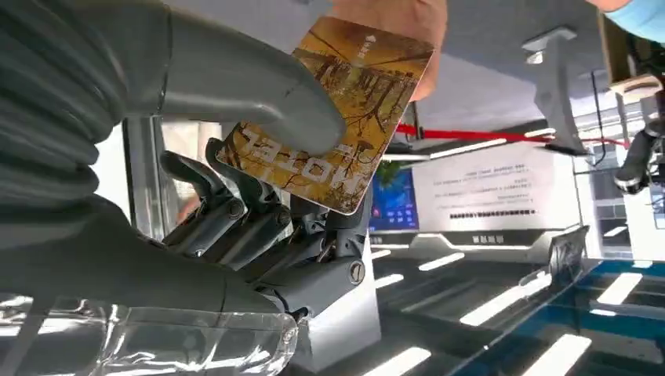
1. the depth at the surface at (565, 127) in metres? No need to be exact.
2.8m.
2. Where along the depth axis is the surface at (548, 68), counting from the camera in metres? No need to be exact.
2.8m.
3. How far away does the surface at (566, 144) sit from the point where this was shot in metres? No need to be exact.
2.8m.
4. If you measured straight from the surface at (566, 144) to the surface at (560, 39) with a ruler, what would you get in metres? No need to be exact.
0.9m.
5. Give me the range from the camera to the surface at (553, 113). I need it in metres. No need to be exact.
2.8m.
